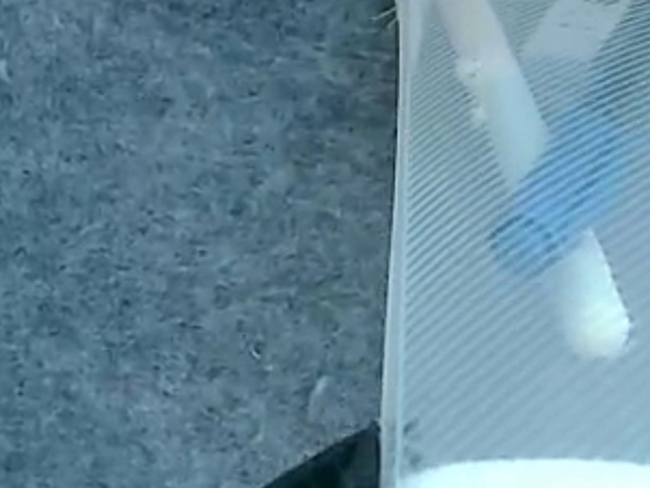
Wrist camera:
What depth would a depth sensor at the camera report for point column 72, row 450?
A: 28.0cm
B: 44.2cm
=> A
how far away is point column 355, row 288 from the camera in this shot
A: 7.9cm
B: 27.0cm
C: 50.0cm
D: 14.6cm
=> B
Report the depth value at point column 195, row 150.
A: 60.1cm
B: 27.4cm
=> B
